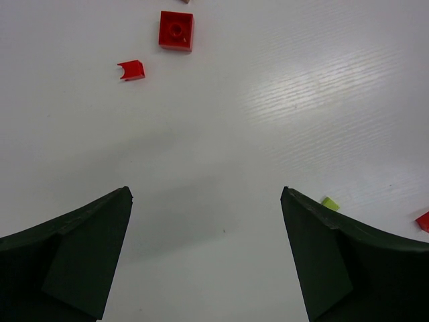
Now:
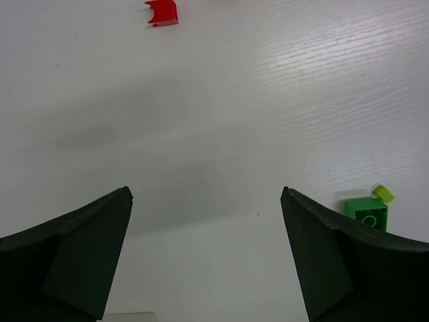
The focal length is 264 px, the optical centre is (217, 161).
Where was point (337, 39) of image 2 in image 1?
[271, 81]
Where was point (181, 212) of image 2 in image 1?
[156, 234]
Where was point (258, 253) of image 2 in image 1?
[228, 268]
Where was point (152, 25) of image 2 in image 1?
[124, 80]
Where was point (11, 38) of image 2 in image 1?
[12, 97]
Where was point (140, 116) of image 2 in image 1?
[117, 152]
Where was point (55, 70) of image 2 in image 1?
[46, 119]
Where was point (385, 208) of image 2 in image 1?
hidden
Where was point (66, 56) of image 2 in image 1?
[55, 107]
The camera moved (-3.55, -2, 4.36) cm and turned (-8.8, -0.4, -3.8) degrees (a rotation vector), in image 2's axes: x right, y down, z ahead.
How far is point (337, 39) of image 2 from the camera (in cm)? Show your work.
Same point in image 1: (271, 81)
Lens distortion: small
Without the rotation = (271, 81) rotated by (8.8, 0.4, 3.8) degrees = (283, 38)
Parallax in x = 283 - 337 = -54 px
Pixels from centre = 283 - 217 = 66 px
Depth = (focal length * move right - pixels from centre * move ahead) / parallax = (264 * (-3.55) - 66 * 4.36) / (-54) = (-937.2 - 287.76) / (-54) = -1224.96 / (-54) = 22.7 cm
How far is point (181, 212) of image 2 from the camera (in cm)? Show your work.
Same point in image 1: (156, 234)
Lens distortion: small
Without the rotation = (156, 234) rotated by (8.8, 0.4, 3.8) degrees = (156, 188)
Parallax in x = 156 - 181 = -25 px
Pixels from centre = 156 - 217 = -61 px
Depth = (focal length * move right - pixels from centre * move ahead) / parallax = (264 * (-3.55) - (-61) * 4.36) / (-25) = (-937.2 - (-265.96)) / (-25) = -671.24 / (-25) = 26.8 cm
